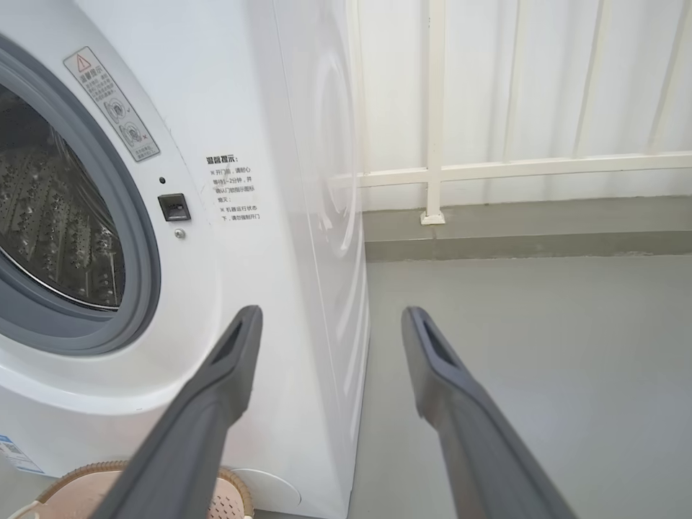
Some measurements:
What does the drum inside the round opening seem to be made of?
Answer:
Shiny metal
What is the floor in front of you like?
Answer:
It is a smooth, plain grey floor.
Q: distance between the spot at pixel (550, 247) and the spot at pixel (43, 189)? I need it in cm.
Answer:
126.1 centimeters
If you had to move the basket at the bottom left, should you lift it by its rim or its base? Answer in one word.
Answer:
Rim
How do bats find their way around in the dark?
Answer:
Many bats make high-pitched sounds and listen for the echoes.
